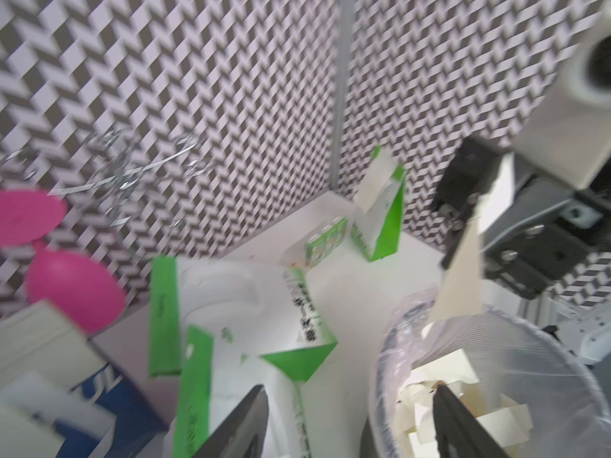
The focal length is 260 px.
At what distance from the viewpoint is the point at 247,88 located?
0.587 metres

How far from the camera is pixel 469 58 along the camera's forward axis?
1.805 feet

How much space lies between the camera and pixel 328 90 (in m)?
0.757

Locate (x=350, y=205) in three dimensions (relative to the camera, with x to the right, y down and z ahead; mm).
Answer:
(162, -70, 863)

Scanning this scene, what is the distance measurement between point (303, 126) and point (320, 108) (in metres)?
0.076

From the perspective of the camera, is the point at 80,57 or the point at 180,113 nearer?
the point at 80,57

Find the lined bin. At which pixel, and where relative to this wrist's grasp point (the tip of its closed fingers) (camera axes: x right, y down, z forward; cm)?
(545, 340), offset (26.2, 6.3, 16.2)

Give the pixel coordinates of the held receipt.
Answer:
[463,270]

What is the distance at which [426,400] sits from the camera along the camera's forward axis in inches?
12.45

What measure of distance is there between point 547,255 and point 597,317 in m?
0.391

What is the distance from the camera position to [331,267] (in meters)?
0.673

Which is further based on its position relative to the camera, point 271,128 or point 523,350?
point 271,128

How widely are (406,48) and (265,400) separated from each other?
29.92 inches

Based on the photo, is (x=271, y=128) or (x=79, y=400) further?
(x=271, y=128)

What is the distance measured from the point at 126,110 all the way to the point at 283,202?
17.10 inches

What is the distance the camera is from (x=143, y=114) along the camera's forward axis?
48.6 centimetres

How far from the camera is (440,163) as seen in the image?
68.2cm

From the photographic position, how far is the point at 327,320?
22.20 inches

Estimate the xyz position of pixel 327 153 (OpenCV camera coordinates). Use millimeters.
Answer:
(84, -235, 881)
